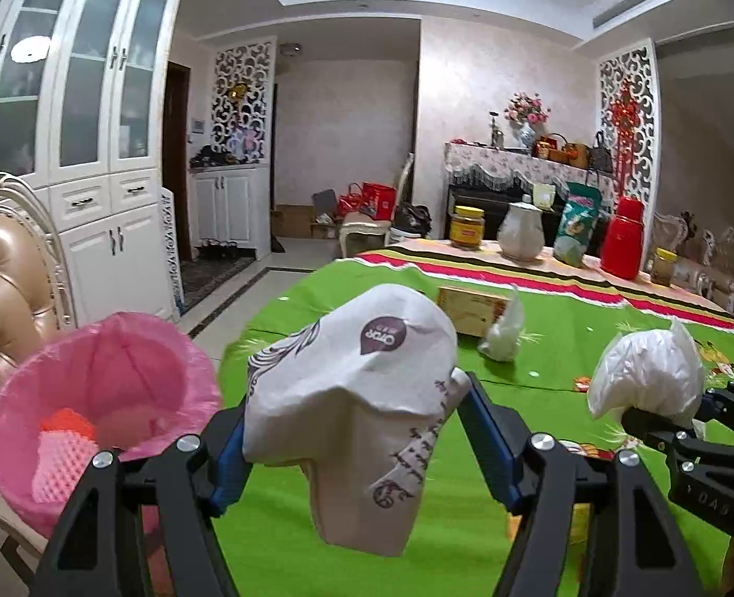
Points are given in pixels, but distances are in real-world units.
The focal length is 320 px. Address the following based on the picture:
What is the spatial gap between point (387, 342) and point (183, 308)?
232.6cm

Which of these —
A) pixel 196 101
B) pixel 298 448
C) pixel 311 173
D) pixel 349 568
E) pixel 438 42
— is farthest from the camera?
pixel 311 173

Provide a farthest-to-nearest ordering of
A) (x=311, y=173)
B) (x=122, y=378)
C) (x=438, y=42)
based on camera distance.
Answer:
1. (x=311, y=173)
2. (x=438, y=42)
3. (x=122, y=378)

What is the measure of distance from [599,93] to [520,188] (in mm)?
1517

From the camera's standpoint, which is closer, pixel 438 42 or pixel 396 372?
pixel 396 372

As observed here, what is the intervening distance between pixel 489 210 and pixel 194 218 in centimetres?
285.0

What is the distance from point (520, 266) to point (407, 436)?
29.30 inches

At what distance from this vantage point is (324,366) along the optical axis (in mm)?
85

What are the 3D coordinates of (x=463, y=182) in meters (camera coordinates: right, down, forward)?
(0.743, -0.899, 2.302)

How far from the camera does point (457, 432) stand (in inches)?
9.60

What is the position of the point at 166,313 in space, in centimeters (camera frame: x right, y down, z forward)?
(-127.8, 9.6, 176.9)

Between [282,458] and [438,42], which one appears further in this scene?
[438,42]

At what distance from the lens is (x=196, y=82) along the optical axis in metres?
2.491

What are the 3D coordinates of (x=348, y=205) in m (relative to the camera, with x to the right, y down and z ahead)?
(-0.212, -1.068, 3.585)

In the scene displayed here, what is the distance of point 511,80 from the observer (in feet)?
7.199

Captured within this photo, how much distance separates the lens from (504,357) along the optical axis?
13.17 inches

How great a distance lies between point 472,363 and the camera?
13.39 inches

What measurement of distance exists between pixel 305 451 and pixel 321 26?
3.574m

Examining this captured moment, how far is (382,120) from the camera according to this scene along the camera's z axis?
11.443 ft

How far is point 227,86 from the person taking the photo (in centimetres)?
271.5

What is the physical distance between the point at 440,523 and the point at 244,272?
9.625 feet

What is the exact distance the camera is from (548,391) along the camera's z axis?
0.291 metres
